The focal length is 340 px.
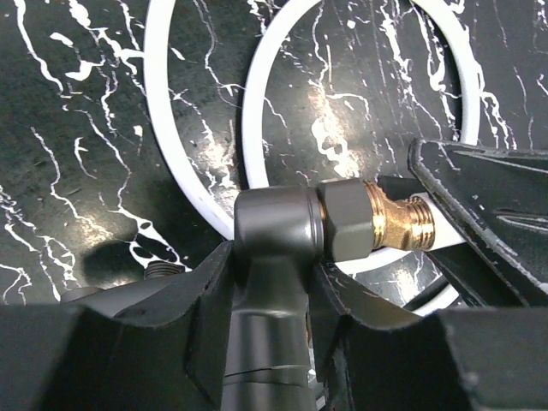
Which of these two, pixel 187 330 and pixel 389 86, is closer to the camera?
pixel 187 330

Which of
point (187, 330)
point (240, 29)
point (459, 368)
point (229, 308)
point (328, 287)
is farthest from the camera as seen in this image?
point (240, 29)

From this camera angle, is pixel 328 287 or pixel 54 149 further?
pixel 54 149

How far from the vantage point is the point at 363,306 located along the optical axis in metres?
0.080

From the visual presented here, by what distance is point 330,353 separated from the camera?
89 millimetres

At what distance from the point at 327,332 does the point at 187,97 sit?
196mm

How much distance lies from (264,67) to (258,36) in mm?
28

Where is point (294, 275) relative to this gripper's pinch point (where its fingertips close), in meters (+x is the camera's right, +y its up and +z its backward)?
(0.009, -0.004, 0.031)

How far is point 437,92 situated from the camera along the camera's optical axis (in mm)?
311

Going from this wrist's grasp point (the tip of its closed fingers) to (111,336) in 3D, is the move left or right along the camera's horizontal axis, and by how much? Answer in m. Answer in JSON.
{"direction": "left", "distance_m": 0.019}

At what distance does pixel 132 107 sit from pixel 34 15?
72mm

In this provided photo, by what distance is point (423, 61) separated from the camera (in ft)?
0.987

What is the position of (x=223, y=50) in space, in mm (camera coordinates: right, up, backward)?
(-37, 113, -239)

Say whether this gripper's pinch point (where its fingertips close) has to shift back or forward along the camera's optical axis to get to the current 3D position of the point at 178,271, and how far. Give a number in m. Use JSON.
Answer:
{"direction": "forward", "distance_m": 0.089}

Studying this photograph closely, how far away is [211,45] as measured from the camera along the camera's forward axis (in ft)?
0.772

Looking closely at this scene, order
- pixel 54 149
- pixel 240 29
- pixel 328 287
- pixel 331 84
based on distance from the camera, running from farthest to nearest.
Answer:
pixel 331 84 > pixel 240 29 > pixel 54 149 > pixel 328 287

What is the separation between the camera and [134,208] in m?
0.232

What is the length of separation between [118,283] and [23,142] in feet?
0.356

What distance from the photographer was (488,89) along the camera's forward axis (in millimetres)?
333

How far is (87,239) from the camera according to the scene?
0.733ft

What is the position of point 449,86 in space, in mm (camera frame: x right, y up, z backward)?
(165, 116, -315)

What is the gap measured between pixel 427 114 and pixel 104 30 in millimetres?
272

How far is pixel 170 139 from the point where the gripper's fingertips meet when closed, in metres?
0.121

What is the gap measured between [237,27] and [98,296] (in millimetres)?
200

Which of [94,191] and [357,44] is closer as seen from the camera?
[94,191]

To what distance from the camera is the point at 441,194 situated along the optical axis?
4.75 inches

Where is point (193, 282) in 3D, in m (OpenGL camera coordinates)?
(-0.024, -0.022, -0.097)
